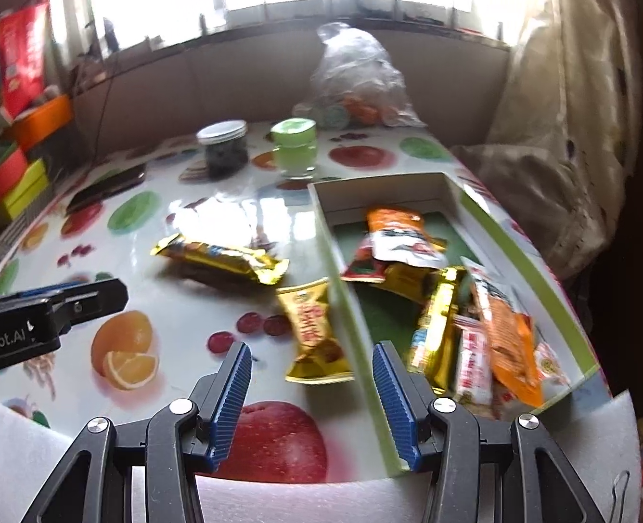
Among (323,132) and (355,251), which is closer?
(355,251)

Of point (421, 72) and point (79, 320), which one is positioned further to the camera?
point (421, 72)

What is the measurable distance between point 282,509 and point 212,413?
9.3 centimetres

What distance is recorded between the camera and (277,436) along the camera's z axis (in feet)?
0.481

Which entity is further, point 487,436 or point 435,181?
point 435,181

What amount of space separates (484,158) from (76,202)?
806mm

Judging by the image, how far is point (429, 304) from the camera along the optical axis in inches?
7.19

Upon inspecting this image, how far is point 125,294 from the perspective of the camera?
0.136 m

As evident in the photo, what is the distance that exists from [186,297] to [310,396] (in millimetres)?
132

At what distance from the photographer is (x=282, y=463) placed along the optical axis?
135mm

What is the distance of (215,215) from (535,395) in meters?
0.329

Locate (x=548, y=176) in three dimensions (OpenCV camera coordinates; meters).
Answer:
(0.463, -0.177, 0.455)

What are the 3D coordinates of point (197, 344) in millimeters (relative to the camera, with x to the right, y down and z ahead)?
(-88, 59, 193)

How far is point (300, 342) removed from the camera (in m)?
0.173

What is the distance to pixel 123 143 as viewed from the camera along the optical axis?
565 mm

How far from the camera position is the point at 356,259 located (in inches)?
8.90

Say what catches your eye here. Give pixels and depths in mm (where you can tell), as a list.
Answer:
- orange packet [506, 336]: 145 mm
- green-and-white box [344, 275]
- curtain [565, 112]
- long gold snack bar [221, 257]: 227 mm
- smaller gold packet [313, 331]: 176 mm
- orange pouch [400, 235]: 216 mm

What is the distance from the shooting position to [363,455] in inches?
5.38
